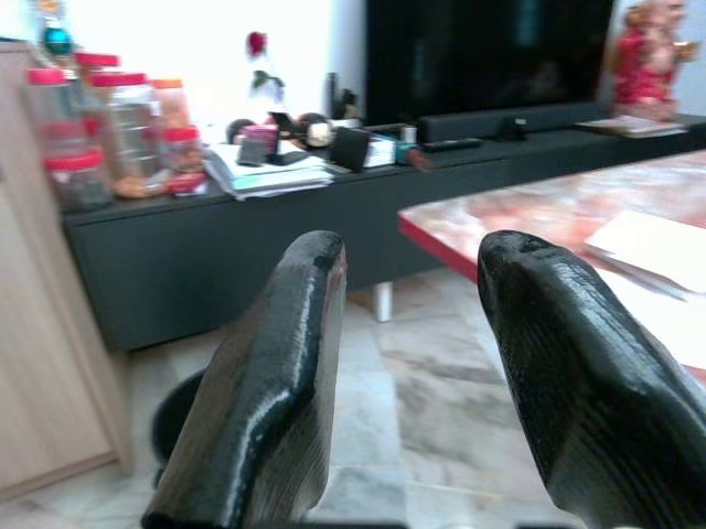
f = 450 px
> From this vantage point, how far off is pixel x=64, y=47 in centimeters?
107
> Camera distance of pixel x=66, y=507 in centimeters?
91
> Pixel x=500, y=285 is how far from the camera in centimeters?
8
> Which has more distance from the camera: pixel x=522, y=371 or pixel x=438, y=416?
pixel x=438, y=416
> Pixel x=47, y=259 closer than 200cm to the lens?
yes
> So how far away from us is pixel x=303, y=246 in this picture in centimeters?
8
> Estimate, in the real 3D scene, the distance from pixel x=522, y=371 to pixel x=303, y=246. Measure in centimeters.
5
